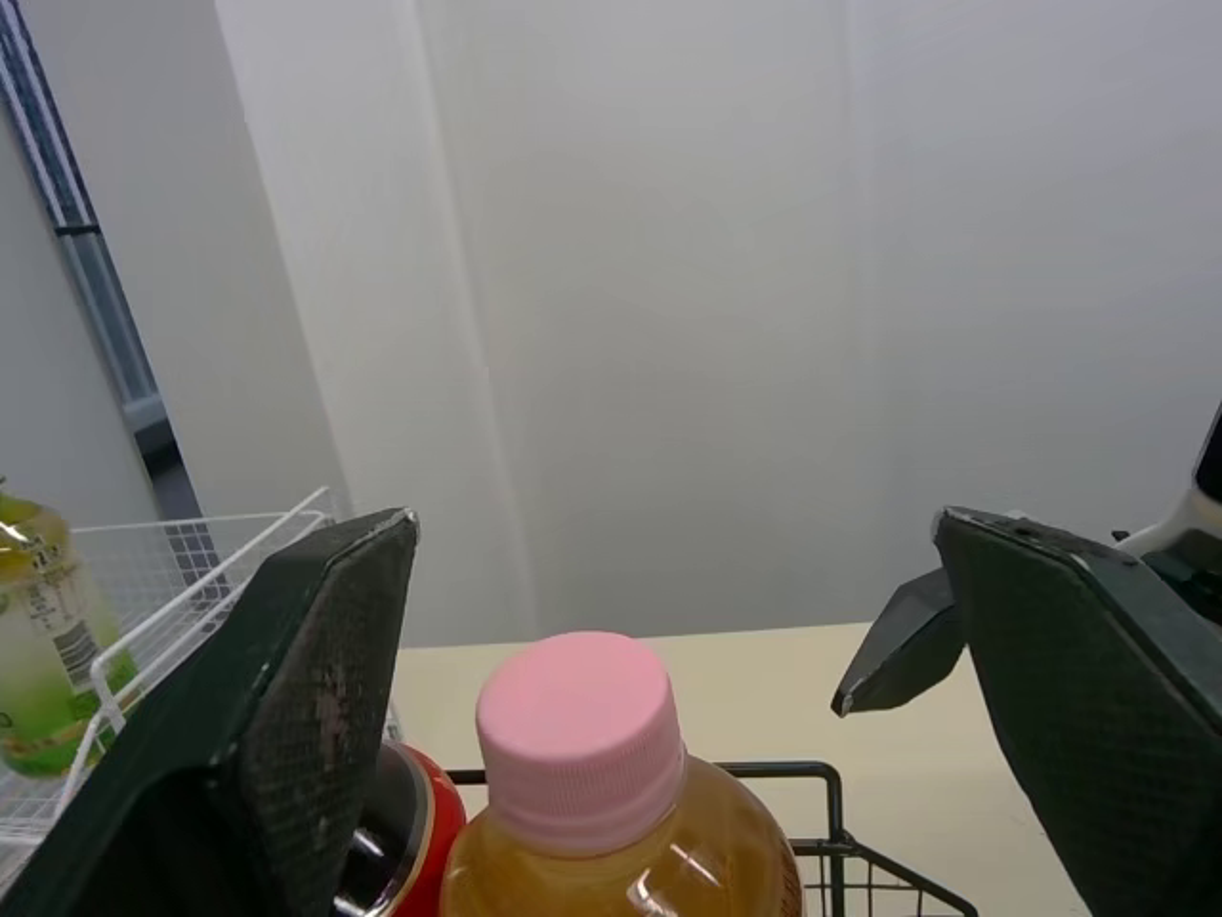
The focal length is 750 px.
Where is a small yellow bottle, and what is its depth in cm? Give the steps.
Pixel: (58, 621)
Endpoints: (60, 516), (60, 774)
Size in pixels = 774 - 516 = 258 px
Actual size ≈ 12.3 cm
Distance from the camera = focal length * actual size / size in pixels = 750 * 12.3 / 258 = 35.8 cm
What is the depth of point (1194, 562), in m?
0.191
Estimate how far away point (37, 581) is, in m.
0.335
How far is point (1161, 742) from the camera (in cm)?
6.2
